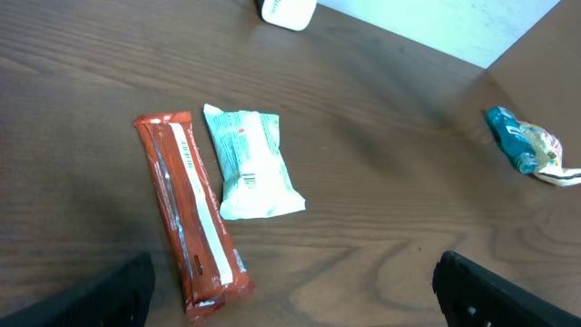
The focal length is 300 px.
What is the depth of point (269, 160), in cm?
26.5
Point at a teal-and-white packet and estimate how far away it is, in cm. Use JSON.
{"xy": [250, 163], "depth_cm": 25.5}
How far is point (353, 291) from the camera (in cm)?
27.7
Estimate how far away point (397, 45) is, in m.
0.71
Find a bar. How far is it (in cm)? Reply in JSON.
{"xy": [189, 213], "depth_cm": 22.8}
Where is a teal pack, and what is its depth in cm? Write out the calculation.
Position in the image: (513, 140)
Edge pixels: (494, 107), (531, 173)
Span in the image = √((531 - 494)² + (173 - 107)²) = 76 px
Real span ≈ 17.0 cm
Distance from the camera = focal length × real span / span in the image = 300 × 17.0 / 76 = 67.1 cm
